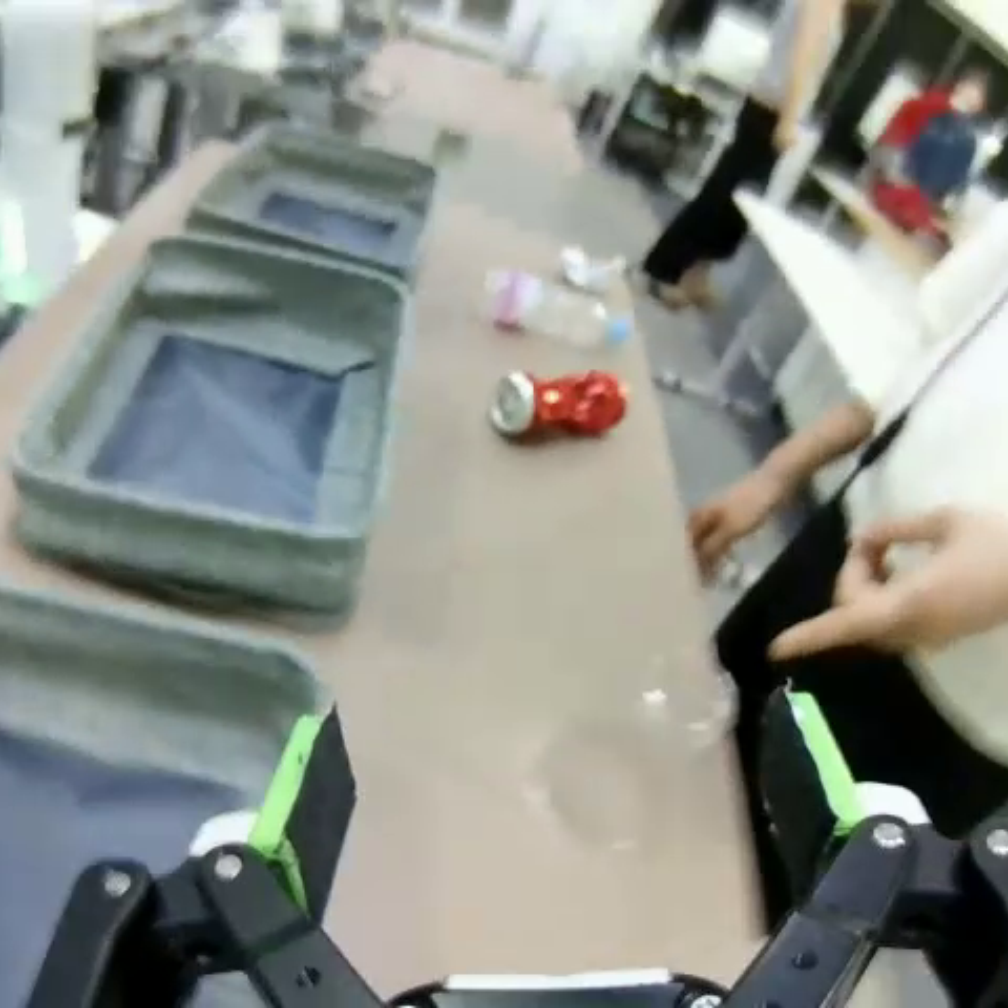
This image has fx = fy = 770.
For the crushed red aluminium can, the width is 4.9 cm.
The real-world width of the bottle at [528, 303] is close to 5.5 cm.
